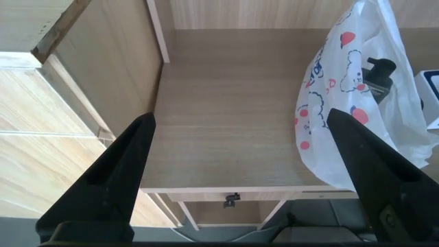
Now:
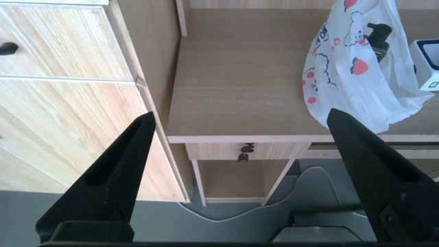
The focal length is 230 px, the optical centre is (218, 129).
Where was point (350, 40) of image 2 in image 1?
[348, 86]
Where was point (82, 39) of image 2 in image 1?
[23, 98]
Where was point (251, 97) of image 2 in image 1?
[237, 137]
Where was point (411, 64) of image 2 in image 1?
[418, 100]
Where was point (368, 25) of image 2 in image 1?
[369, 60]
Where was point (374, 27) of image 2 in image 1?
[375, 62]
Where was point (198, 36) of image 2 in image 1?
[182, 62]
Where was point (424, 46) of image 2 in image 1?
[433, 78]
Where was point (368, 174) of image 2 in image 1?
on the gripper
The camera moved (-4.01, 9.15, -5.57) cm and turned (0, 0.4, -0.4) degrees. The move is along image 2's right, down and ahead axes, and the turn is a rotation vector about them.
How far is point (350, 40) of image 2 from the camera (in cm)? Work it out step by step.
In image 1: (348, 86)
Lens distortion: small
Without the rotation = (348, 86) rotated by (0, -0.4, 0.4) degrees = (346, 87)
Disparity in y = 87 - 40 = 47 px
Pixels from centre = 87 - 129 = -42 px
Depth = (focal length * move down - pixels from centre * move ahead) / disparity = (230 * 9.15 - (-42) * (-5.57)) / 47 = (2104.5 - 233.94) / 47 = 1870.56 / 47 = 39.8 cm
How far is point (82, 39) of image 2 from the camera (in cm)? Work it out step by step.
In image 1: (23, 98)
Lens distortion: small
Without the rotation = (23, 98) rotated by (0, -0.4, 0.4) degrees = (20, 96)
Disparity in x = 20 - 82 = -62 px
Pixels from centre = 20 - 218 = -198 px
Depth = (focal length * move right - pixels from centre * move ahead) / disparity = (230 * (-4.01) - (-198) * (-5.57)) / (-62) = (-922.3 - 1102.86) / (-62) = -2025.16 / (-62) = 32.7 cm
